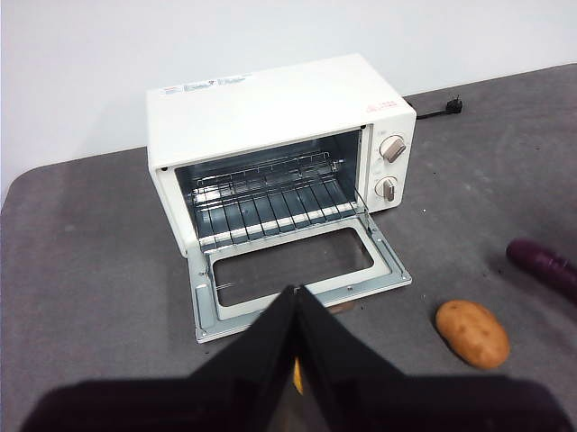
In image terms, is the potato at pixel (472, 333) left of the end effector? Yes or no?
No
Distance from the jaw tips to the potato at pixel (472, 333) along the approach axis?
Still 11.7 in.
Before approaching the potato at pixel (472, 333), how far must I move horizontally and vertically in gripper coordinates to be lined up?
It's 8.1 in to the right and 8.8 in down in the gripper's frame.
